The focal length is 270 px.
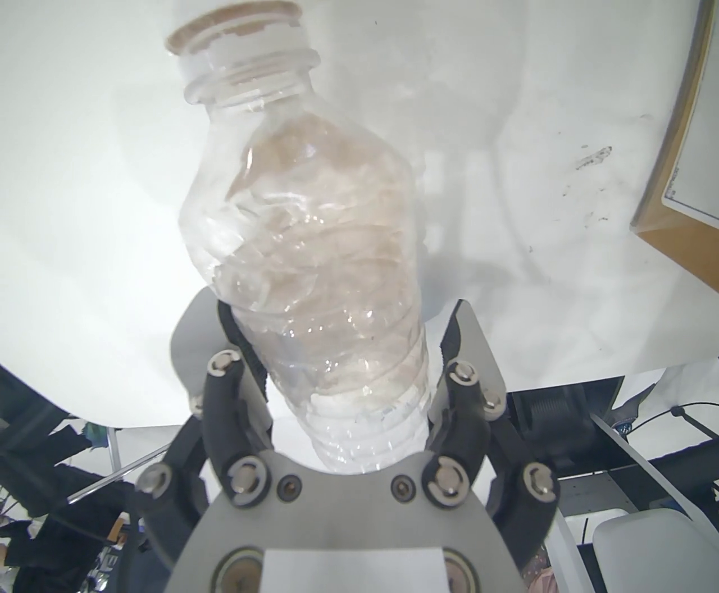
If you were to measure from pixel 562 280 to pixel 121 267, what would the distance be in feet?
0.725

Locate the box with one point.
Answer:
[685, 168]

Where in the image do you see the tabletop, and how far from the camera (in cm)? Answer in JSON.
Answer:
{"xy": [83, 168], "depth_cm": 10.5}

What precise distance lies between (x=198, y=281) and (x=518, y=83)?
15.6 cm

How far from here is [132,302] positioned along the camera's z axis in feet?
0.494

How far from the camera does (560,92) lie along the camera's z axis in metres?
0.080

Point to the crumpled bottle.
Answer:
[314,236]

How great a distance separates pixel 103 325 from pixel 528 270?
0.810 feet

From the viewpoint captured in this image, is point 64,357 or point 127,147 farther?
point 64,357

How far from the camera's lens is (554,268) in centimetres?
11.9

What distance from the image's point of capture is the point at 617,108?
0.259ft

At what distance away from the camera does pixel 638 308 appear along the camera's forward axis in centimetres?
12.7

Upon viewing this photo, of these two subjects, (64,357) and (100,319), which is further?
(64,357)

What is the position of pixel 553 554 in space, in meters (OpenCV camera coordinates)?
(0.340, 0.428, 0.401)

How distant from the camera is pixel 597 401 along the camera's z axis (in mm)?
621

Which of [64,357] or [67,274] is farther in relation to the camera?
[64,357]

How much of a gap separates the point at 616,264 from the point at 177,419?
1.041 ft

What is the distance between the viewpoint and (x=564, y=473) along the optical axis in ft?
2.002

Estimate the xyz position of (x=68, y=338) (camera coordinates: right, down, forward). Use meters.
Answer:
(-0.198, 0.028, 0.176)

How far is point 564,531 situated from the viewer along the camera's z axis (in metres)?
0.405
